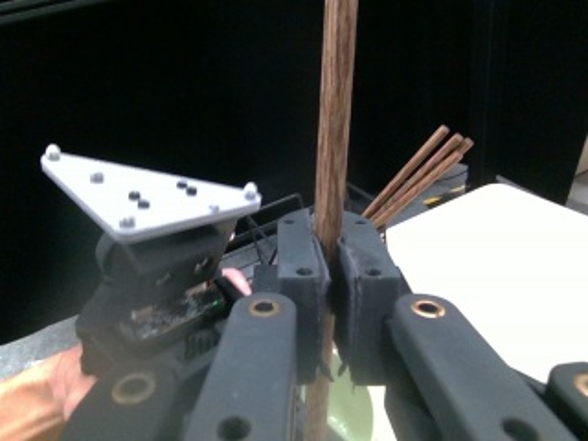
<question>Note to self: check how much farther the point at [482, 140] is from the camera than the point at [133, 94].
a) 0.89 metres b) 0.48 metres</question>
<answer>b</answer>
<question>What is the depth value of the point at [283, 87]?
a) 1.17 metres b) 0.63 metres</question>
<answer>a</answer>
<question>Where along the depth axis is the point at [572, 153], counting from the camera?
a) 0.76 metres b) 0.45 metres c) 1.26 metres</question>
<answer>c</answer>
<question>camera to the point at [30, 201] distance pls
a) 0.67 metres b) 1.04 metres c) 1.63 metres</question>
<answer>b</answer>
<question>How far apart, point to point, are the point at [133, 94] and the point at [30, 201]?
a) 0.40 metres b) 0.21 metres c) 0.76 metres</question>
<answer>a</answer>
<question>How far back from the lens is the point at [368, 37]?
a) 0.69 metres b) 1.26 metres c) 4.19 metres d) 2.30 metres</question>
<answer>b</answer>
